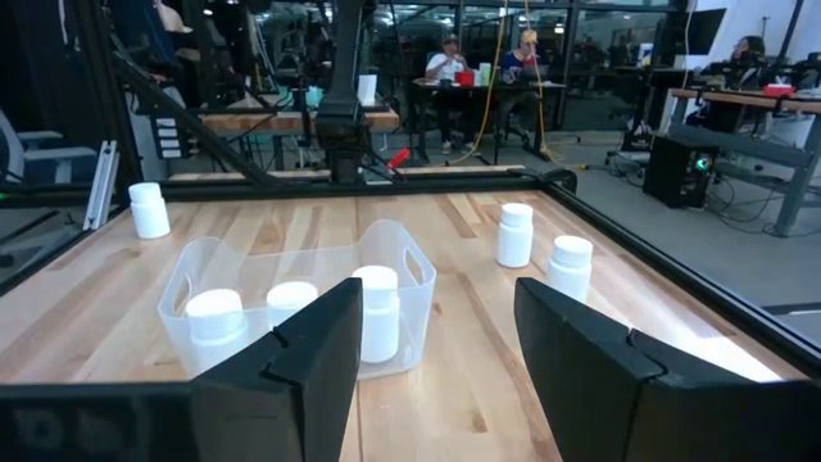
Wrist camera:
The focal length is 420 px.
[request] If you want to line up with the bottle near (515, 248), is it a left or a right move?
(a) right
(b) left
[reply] a
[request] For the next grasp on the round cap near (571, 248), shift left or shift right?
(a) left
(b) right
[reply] b
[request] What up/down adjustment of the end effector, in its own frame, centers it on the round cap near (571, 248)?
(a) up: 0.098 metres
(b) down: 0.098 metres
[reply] b
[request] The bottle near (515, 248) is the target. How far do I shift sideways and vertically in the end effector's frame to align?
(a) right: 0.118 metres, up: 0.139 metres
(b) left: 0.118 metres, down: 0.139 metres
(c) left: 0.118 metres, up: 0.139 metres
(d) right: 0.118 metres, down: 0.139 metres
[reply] d
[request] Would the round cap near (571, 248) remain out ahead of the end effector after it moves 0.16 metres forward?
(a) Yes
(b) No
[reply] a
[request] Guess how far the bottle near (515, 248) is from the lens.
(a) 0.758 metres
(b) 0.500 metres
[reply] b
